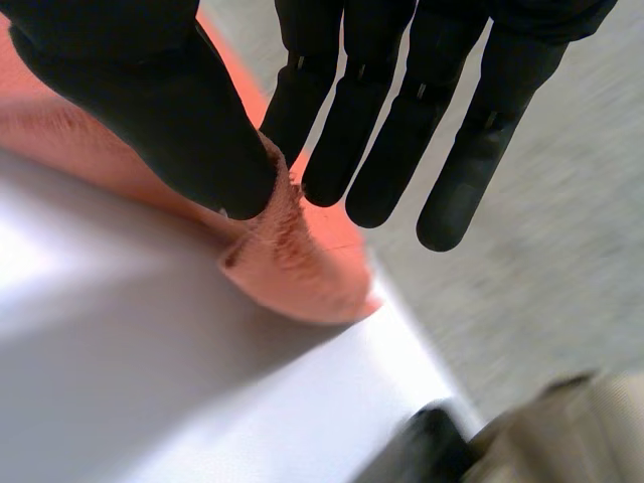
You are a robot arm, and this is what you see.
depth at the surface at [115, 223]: 220 mm.
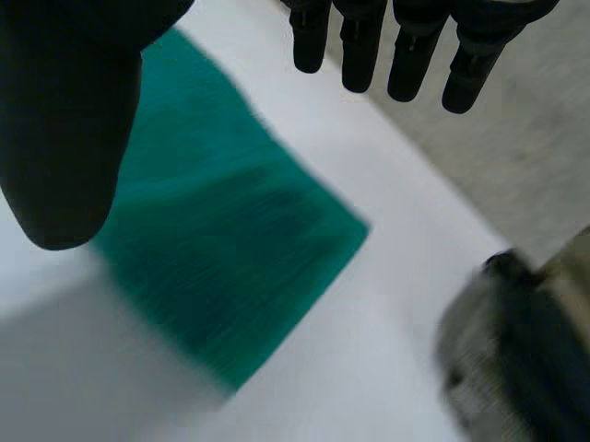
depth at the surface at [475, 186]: 571 mm.
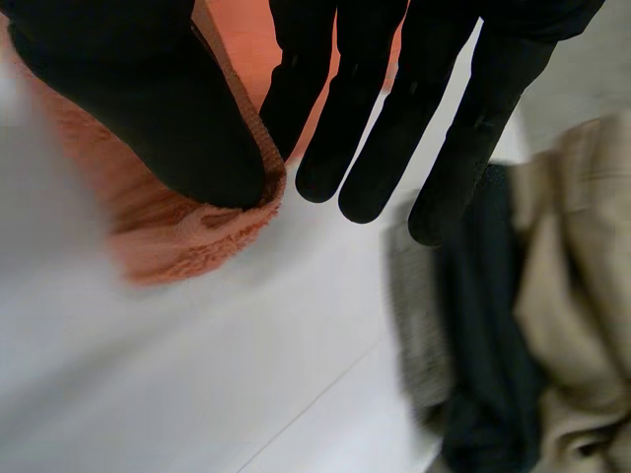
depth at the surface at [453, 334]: 280 mm.
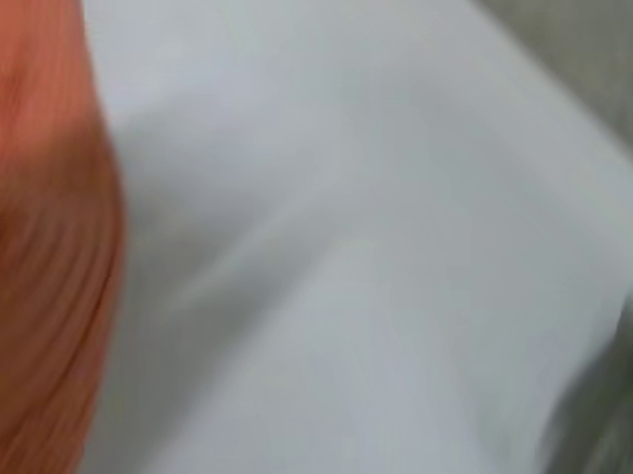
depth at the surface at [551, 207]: 485 mm.
